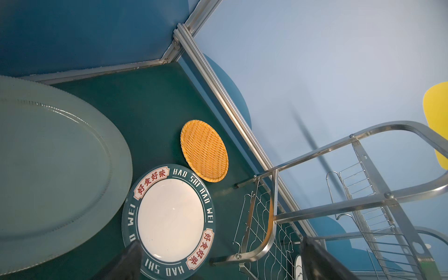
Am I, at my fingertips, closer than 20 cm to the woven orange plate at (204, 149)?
No
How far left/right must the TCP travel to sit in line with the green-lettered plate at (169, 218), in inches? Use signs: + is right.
-3.8
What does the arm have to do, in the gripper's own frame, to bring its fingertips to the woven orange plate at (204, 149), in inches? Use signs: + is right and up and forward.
-1.8, -4.4, 13.1
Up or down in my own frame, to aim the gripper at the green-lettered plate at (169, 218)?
down
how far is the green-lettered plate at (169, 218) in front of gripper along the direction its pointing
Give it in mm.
147
